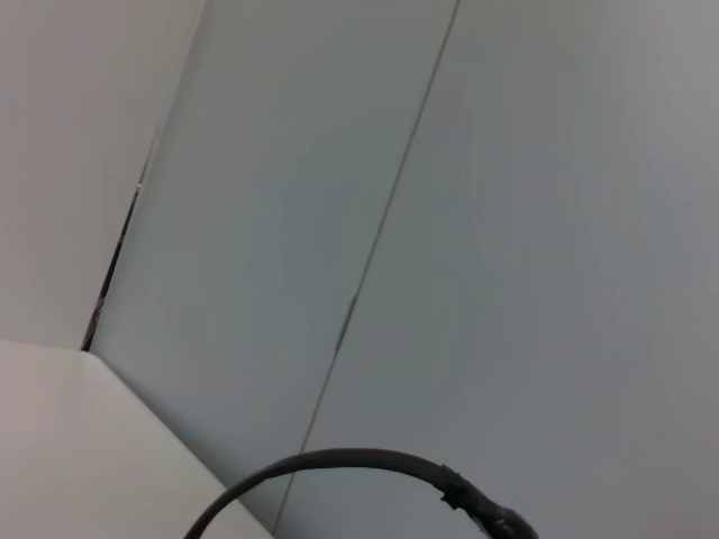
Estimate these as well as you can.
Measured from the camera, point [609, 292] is 405 millimetres away.
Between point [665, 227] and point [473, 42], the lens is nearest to point [665, 227].
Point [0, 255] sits 734 millimetres from the camera.
